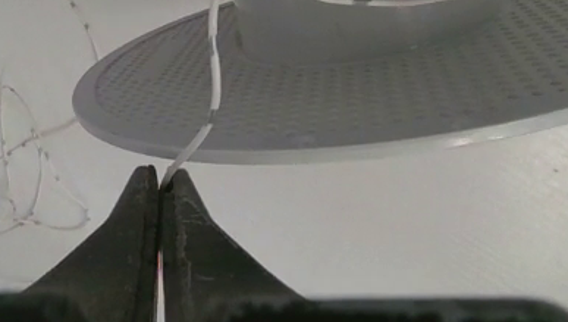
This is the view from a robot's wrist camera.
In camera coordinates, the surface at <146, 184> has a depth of 130 millimetres.
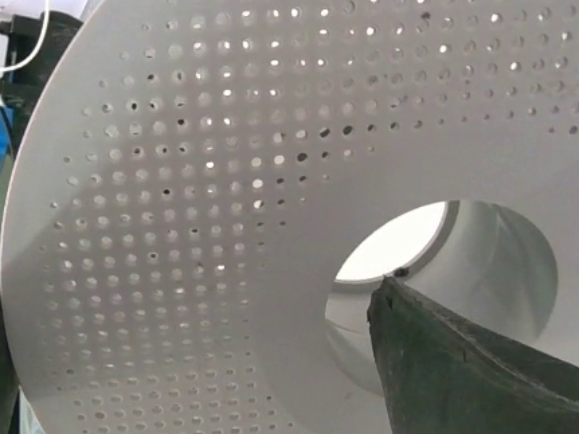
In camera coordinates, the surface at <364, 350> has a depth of 148 millimetres.
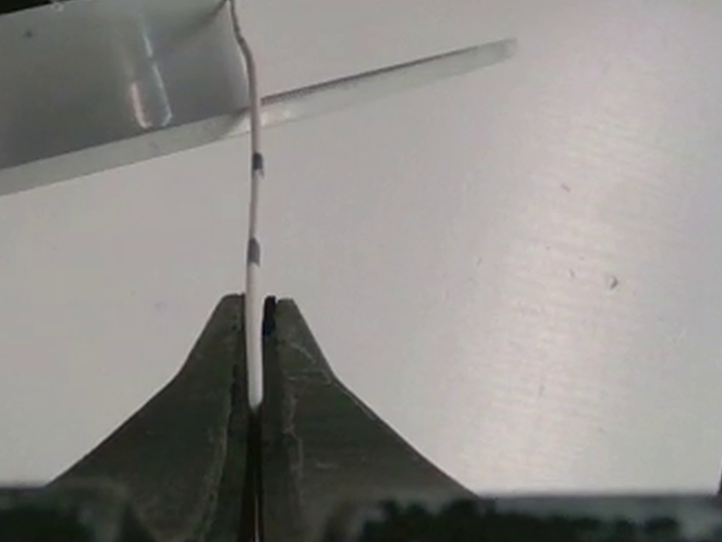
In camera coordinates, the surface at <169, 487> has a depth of 76 millimetres.
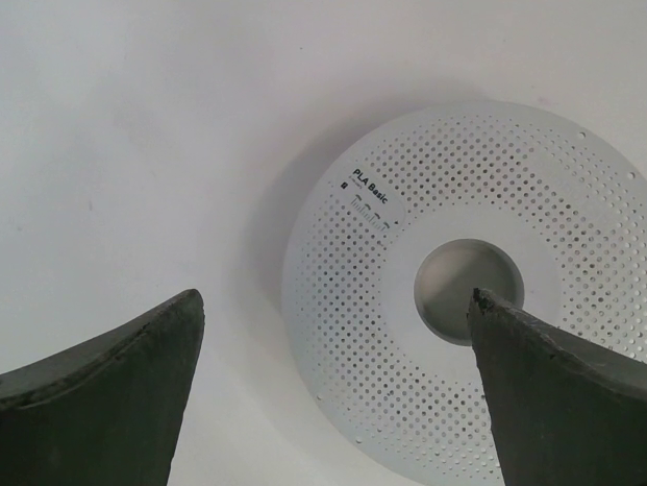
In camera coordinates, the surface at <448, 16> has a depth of 305 millimetres.
